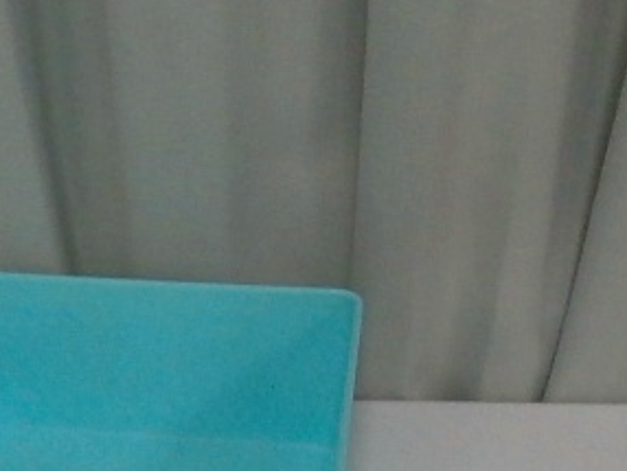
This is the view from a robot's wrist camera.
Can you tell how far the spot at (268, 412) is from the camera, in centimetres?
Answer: 49.2 centimetres
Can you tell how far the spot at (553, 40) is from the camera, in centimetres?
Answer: 44.3 centimetres
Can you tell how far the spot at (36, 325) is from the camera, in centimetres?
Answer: 48.1 centimetres
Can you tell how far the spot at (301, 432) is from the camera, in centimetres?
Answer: 49.6 centimetres
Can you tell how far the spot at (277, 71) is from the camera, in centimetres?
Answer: 45.3 centimetres
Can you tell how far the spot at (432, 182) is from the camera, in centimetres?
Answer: 47.4 centimetres
